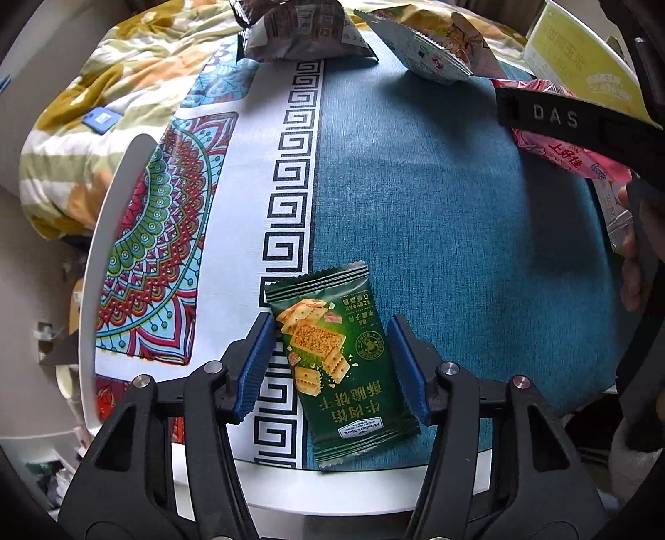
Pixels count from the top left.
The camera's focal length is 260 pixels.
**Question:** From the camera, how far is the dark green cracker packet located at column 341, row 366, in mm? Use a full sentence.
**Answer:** Relative to the camera, the dark green cracker packet located at column 341, row 366 sits at a depth of 100 millimeters.

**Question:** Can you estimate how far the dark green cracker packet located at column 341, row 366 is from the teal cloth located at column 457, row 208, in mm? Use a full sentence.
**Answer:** The distance separating the teal cloth located at column 457, row 208 and the dark green cracker packet located at column 341, row 366 is roughly 108 millimeters.

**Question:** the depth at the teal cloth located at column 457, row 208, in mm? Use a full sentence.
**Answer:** The distance between the lens and the teal cloth located at column 457, row 208 is 136 millimeters.

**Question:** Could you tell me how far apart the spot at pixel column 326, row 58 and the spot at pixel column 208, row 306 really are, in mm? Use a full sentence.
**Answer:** The actual distance between the spot at pixel column 326, row 58 and the spot at pixel column 208, row 306 is close to 227 millimeters.

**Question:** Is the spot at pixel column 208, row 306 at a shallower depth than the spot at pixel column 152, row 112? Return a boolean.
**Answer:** true

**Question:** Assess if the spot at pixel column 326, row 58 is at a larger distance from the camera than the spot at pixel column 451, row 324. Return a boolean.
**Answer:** true

